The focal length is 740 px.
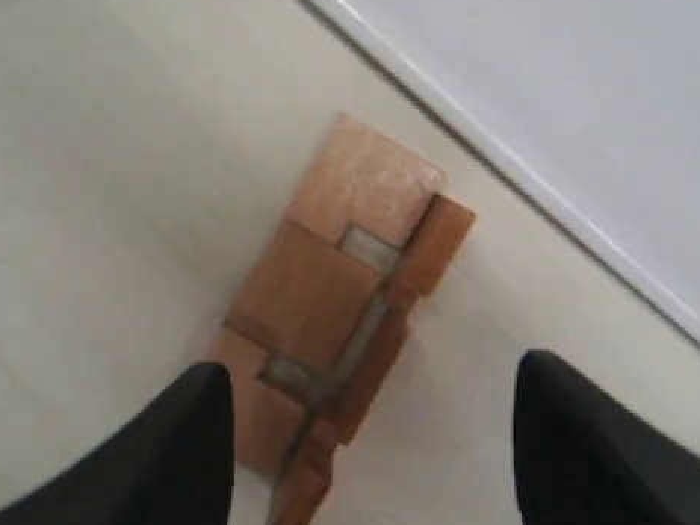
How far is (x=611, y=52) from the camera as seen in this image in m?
0.152

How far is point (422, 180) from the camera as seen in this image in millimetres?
156

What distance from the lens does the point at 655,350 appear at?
6.43 inches

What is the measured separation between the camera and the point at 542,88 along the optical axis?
15.2 centimetres

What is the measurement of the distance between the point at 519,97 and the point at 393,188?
0.032 m

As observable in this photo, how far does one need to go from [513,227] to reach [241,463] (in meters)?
0.079

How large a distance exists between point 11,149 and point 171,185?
0.034 meters

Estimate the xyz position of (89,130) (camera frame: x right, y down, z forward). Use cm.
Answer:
(-5.4, -2.7, 15.4)

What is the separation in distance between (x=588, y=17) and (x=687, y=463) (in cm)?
9.9

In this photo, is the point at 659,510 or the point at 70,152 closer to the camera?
the point at 659,510

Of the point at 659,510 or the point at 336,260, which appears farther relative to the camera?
the point at 336,260

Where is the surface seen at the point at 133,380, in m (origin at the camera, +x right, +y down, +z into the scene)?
(-0.047, 0.026, 0.163)

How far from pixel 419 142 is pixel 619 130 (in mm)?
41

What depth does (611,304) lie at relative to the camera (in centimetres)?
16.2

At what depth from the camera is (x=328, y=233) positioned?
0.156 metres

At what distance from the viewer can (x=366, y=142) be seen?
155 mm

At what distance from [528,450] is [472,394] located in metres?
0.053

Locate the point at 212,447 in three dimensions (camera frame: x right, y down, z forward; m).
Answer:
(-0.019, 0.026, 0.106)

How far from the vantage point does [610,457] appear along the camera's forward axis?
84 mm

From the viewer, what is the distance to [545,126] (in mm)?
153
